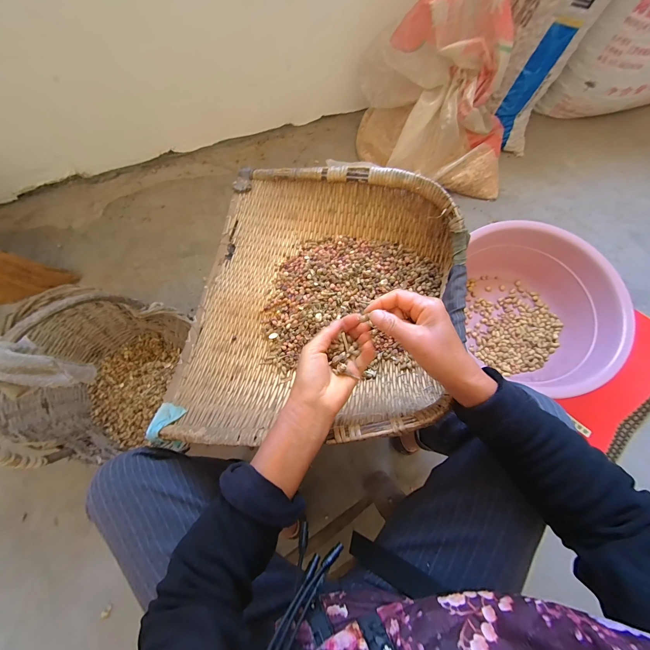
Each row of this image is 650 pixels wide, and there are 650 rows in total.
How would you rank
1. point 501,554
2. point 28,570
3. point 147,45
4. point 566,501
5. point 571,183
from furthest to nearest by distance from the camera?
point 571,183 > point 147,45 > point 28,570 > point 501,554 > point 566,501

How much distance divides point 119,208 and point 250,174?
2.382ft

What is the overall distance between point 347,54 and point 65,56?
34.61 inches

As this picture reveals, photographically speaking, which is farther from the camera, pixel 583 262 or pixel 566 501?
pixel 583 262

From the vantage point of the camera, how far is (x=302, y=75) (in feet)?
3.498

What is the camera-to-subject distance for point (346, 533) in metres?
0.710

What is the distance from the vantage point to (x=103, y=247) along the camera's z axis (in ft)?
3.271

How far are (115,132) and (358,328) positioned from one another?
117.5cm

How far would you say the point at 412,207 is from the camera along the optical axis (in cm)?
52.1

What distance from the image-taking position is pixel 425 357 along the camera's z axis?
300 mm

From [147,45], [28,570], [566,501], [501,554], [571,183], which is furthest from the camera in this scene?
[571,183]

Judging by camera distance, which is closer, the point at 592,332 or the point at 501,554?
the point at 501,554

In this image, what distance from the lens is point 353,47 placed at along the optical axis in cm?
104.6

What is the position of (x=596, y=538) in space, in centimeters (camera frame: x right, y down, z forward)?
(26.0, 20.4, 27.6)

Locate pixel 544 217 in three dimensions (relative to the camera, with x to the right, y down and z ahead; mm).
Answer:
(788, -384, 1036)

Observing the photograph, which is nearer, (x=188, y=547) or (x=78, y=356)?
(x=188, y=547)

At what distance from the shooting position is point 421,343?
11.72 inches

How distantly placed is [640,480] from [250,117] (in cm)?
163.8

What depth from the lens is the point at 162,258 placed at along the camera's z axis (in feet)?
3.292

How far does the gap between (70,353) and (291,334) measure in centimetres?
71.5

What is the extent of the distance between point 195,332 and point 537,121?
146.2cm

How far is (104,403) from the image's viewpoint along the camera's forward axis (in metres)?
0.789

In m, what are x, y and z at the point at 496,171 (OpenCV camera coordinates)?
(0.598, -0.535, 1.006)
